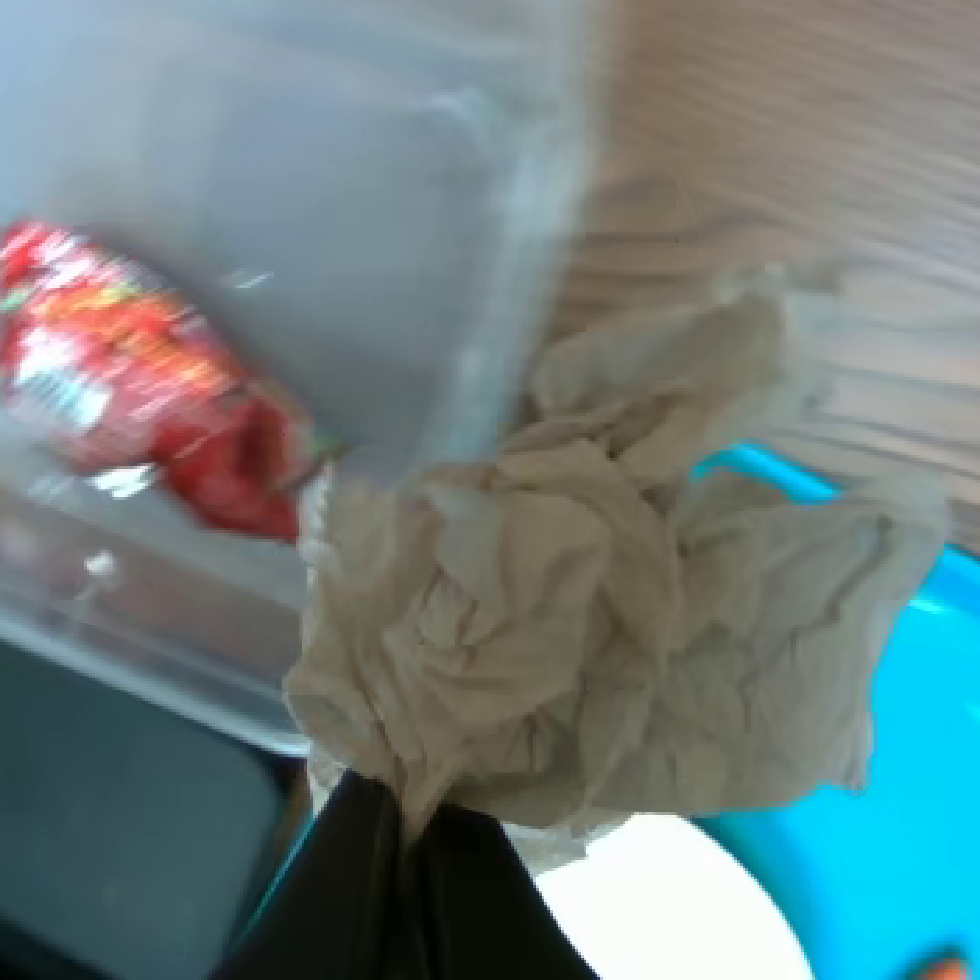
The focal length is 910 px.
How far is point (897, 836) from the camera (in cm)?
28.7
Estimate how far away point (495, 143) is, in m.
0.275
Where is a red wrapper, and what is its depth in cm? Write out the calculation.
Location: (124, 381)
Endpoints: (114, 467), (186, 300)
Size in pixels = √((186 − 114)² + (467 − 300)²) = 182 px
Physical size ≈ 6.1 cm
Distance = focal length × physical size / size in pixels = 910 × 6.1 / 182 = 30.5 cm
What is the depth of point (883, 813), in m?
0.286
